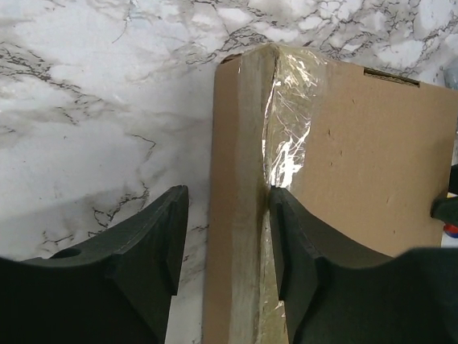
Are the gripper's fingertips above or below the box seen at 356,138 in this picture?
below
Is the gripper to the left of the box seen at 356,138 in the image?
yes
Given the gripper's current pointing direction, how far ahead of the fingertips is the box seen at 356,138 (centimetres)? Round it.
4
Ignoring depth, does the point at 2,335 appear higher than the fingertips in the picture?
no
